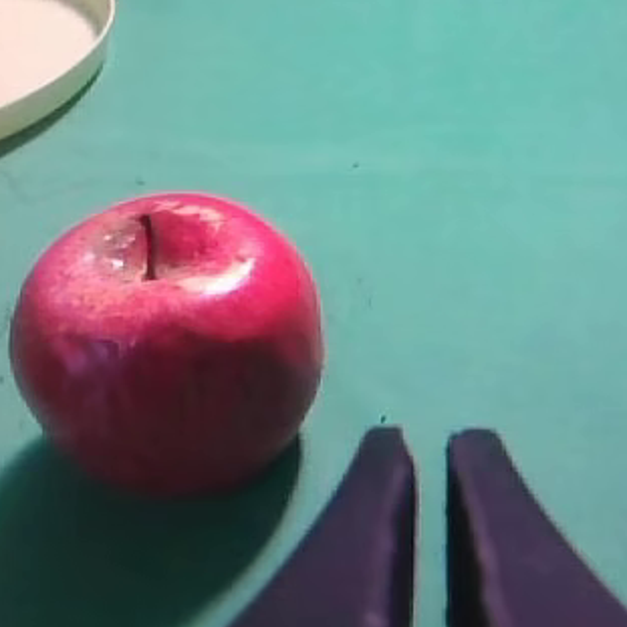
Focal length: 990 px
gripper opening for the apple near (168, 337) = 0.074 m.
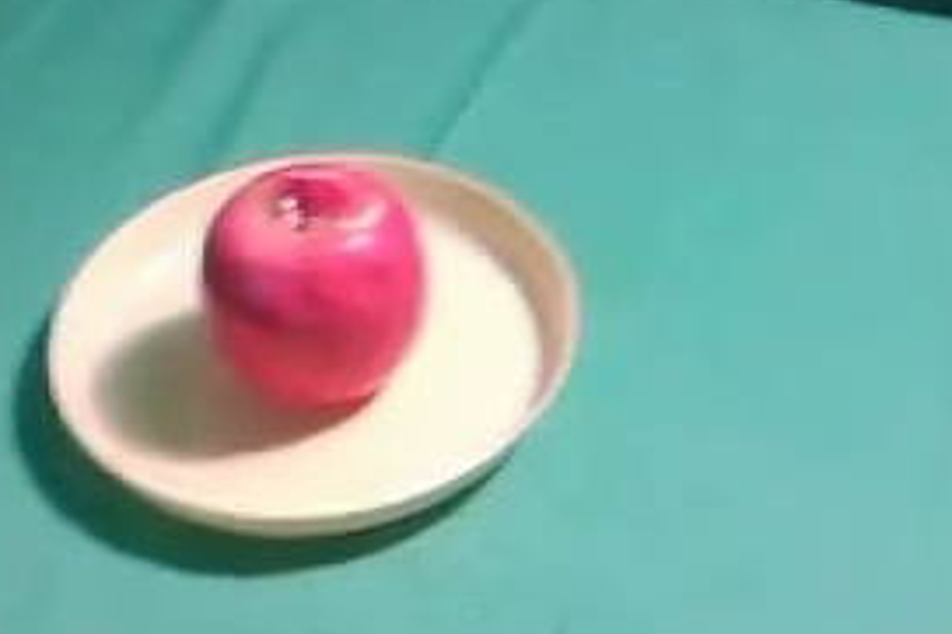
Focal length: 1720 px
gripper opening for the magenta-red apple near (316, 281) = 0.076 m.
